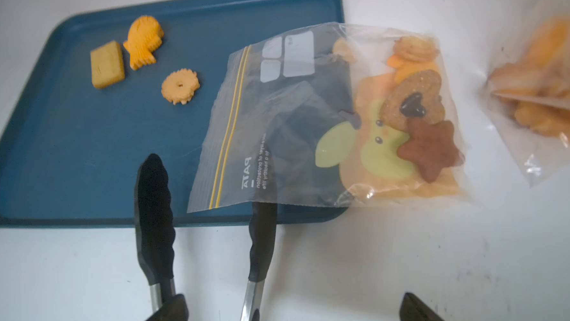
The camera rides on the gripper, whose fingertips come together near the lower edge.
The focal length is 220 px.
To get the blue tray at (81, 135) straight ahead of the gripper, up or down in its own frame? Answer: For pointing at the blue tray at (81, 135), the required vertical shift in the gripper's frame is up.
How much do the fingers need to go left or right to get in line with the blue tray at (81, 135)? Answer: 230 millimetres to the left to line up with the blue tray at (81, 135).
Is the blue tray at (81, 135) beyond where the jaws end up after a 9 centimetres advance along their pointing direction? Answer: Yes.
